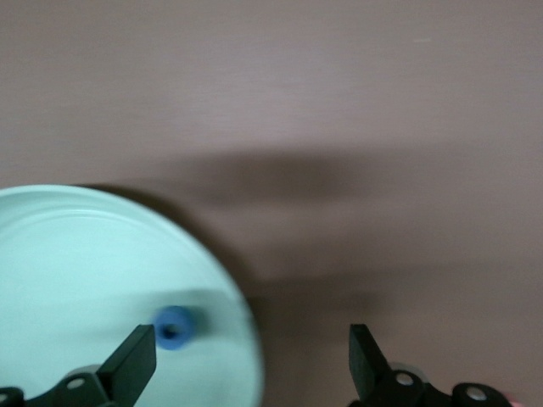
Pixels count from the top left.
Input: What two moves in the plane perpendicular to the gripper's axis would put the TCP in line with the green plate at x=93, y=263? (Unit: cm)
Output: left 9, up 3
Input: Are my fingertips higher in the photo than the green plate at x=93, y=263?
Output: no
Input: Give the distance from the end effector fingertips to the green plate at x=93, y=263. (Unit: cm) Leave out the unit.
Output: 10
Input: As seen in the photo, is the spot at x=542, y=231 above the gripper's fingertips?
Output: yes
